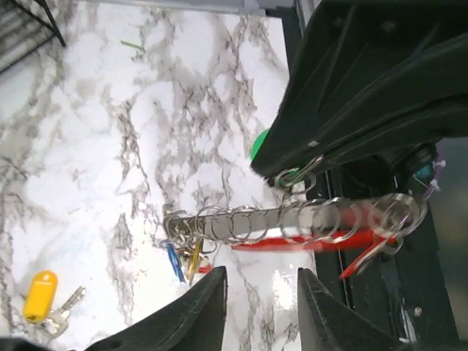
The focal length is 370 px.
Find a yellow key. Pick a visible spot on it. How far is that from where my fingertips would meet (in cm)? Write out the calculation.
Where the fingertips would meet: pixel (261, 276), depth ≈ 14.9 cm
Yellow key: pixel (39, 303), depth ≈ 34.4 cm
Forward = object depth - fingertip depth = 34.4 - 14.9 = 19.5 cm
Right of the fingertips ≈ -21.8 cm
Down from the fingertips ≈ 5.0 cm
Straight-line distance = √(forward² + right² + down²) = √(19.5² + (-21.8)² + 5.0²) = 29.7 cm
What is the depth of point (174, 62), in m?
0.466
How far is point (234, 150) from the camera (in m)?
0.445
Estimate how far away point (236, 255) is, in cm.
40.5
